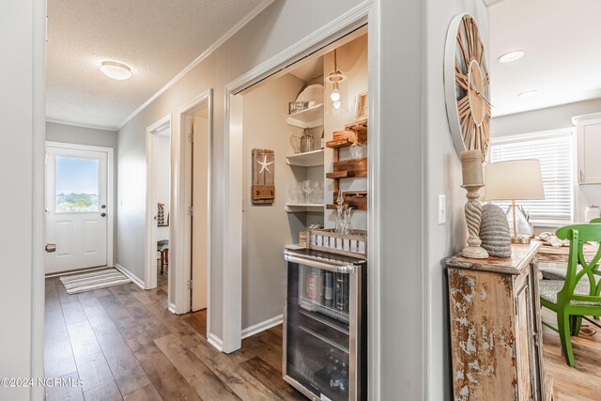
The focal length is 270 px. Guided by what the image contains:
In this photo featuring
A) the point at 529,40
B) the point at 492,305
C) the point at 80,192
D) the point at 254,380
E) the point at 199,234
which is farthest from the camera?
the point at 80,192

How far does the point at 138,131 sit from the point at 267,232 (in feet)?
9.68

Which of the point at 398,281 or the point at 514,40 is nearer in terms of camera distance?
the point at 398,281

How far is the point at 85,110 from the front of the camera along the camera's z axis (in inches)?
164

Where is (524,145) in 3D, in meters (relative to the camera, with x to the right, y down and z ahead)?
(3.44, -0.85, 4.23)

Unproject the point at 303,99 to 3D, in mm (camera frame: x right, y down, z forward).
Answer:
(34, -1049, 2844)

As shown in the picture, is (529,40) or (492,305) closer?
(492,305)

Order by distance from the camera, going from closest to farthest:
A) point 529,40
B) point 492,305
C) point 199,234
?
point 492,305 → point 529,40 → point 199,234

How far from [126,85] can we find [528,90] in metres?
4.97

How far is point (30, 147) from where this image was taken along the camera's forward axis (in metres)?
0.73

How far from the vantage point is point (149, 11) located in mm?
2004

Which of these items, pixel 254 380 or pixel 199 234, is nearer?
pixel 254 380

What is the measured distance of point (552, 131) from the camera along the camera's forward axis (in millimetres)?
3953

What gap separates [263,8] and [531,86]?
335 cm

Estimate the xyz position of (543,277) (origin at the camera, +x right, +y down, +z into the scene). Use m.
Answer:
(2.68, 0.85, 3.03)

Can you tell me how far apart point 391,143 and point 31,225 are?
126 centimetres

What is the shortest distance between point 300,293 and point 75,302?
319cm

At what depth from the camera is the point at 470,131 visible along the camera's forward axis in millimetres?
1465

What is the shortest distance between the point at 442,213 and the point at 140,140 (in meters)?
4.30

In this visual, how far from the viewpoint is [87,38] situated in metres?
2.34

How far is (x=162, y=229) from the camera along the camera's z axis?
5.29 meters

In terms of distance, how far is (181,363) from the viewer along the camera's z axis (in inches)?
82.7

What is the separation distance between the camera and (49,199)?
180 inches
